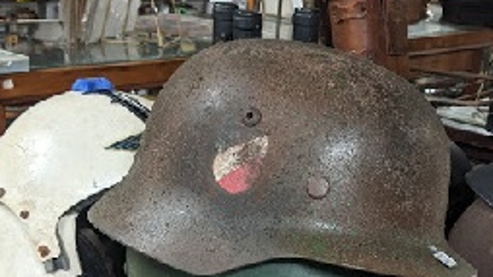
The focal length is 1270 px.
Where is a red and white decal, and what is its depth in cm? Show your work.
Location: (241, 165)
Endpoints: (220, 186), (266, 136)
Apparent span = √((266 - 220)² + (186 - 136)²) = 68 px
Real span ≈ 5.1 cm
Depth = focal length · real span / apparent span = 1270 · 5.1 / 68 = 95.2 cm
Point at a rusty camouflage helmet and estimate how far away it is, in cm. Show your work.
Location: (288, 167)
Endpoints: (136, 159), (447, 175)
Apparent span = √((447 - 136)² + (175 - 159)²) = 311 px
Real span ≈ 23.1 cm
Depth = focal length · real span / apparent span = 1270 · 23.1 / 311 = 94.3 cm
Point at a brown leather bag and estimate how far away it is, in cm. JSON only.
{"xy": [369, 12], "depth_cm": 139.2}
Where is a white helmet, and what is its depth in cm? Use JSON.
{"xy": [53, 221], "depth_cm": 109.9}
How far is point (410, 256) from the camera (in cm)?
93.0
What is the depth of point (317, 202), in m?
0.924
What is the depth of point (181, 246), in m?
0.930
